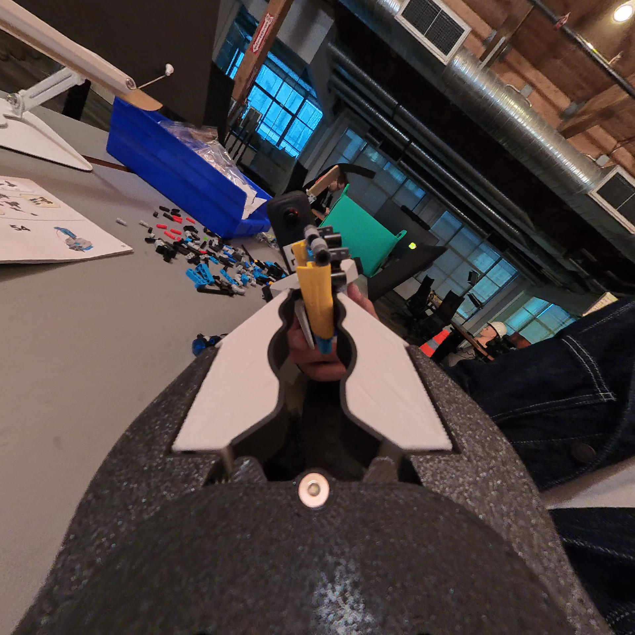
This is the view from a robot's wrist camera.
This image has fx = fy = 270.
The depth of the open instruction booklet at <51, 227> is 25 centimeters.
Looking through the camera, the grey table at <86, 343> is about 19 centimeters away.
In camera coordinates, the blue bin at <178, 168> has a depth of 48 centimeters.
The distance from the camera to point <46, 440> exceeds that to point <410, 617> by 10 centimeters.
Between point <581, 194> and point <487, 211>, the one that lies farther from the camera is point <487, 211>.
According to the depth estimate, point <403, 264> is 120 centimeters from the camera.
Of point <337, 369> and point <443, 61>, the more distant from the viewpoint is point <443, 61>.
